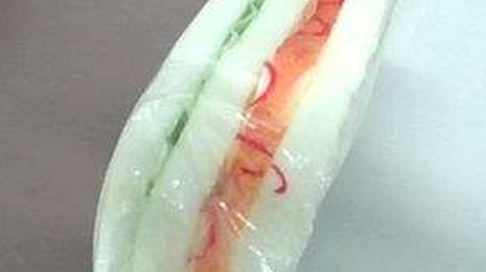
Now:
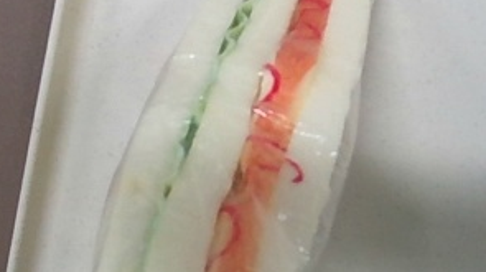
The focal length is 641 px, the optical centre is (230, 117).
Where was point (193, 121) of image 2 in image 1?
moved
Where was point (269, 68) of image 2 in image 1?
moved
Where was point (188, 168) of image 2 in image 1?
moved
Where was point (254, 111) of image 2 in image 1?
moved
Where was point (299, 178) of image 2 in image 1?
moved
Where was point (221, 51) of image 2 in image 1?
moved
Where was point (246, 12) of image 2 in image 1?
moved
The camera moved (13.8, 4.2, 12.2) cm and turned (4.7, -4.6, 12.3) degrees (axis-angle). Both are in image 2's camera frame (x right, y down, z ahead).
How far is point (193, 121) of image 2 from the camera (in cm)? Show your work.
In image 1: it moved, so can't triangulate
Depth ≈ 15.4 cm
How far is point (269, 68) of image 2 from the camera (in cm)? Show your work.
In image 1: it moved, so can't triangulate
Depth ≈ 16.4 cm
